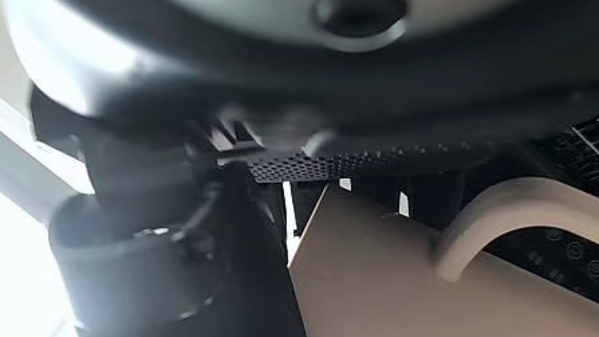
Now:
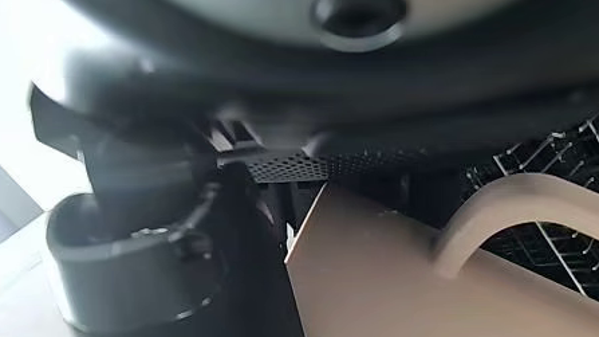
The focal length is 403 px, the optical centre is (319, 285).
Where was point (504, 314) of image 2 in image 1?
moved
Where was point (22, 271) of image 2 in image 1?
hidden
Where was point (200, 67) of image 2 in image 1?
on the gripper
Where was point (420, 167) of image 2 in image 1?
on the gripper
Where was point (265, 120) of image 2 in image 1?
on the gripper
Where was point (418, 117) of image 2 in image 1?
on the gripper
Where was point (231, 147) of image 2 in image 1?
on the gripper
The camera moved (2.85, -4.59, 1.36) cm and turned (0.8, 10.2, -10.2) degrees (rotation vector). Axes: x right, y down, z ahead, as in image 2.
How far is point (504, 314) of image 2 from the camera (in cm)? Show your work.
In image 1: it moved, so can't triangulate
Depth by eye ≈ 8.8 cm
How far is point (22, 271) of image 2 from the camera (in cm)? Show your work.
In image 1: hidden, so can't triangulate
Depth by eye ≈ 68.2 cm
